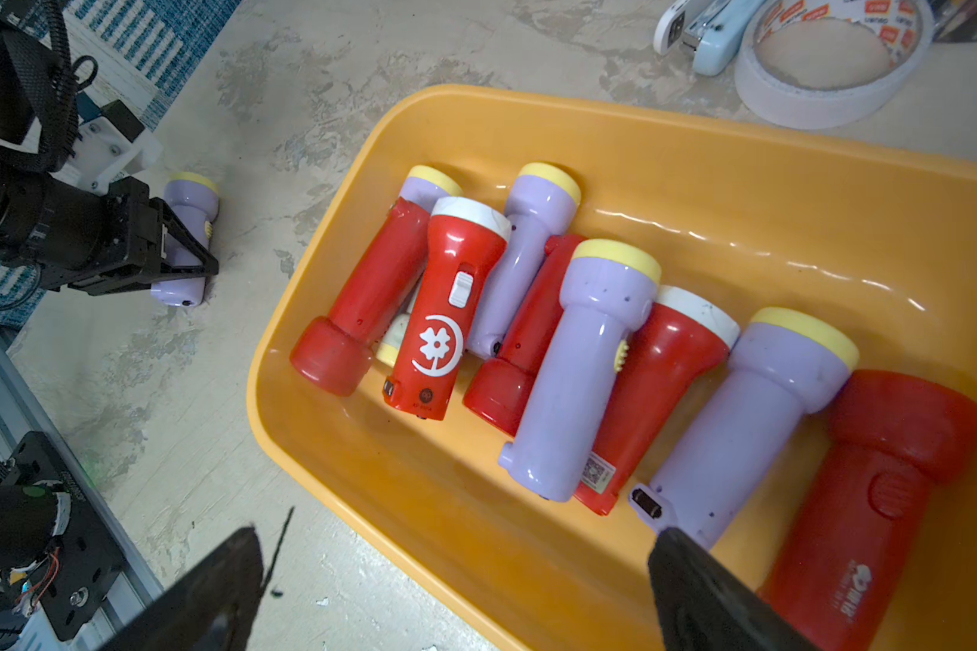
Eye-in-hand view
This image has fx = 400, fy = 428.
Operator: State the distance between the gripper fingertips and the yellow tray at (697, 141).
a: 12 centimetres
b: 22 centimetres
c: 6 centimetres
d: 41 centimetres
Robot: b
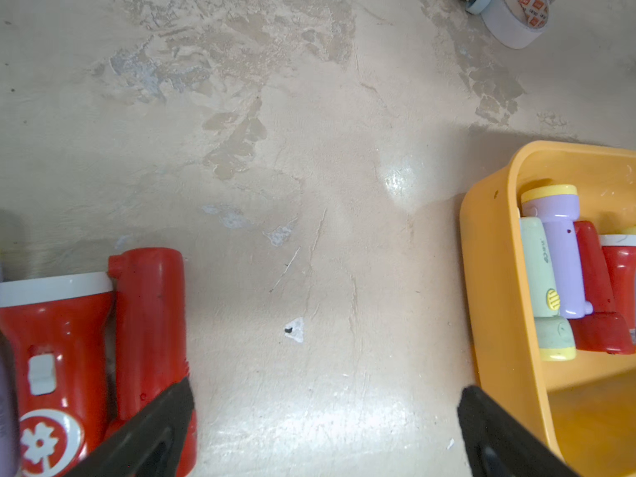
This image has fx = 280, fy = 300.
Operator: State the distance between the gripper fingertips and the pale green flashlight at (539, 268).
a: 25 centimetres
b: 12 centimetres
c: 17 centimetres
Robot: a
